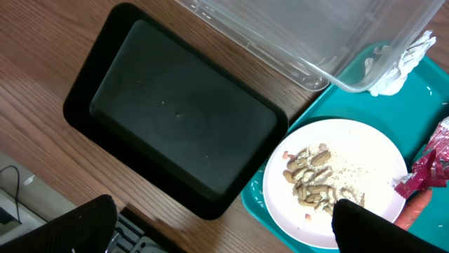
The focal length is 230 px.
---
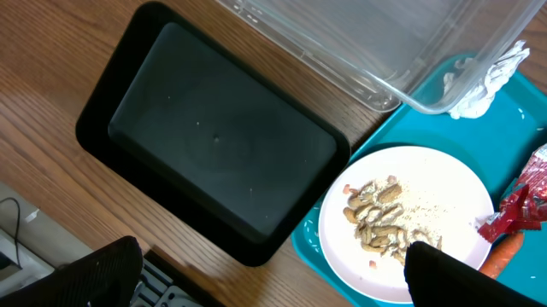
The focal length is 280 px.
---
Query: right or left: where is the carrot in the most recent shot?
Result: right
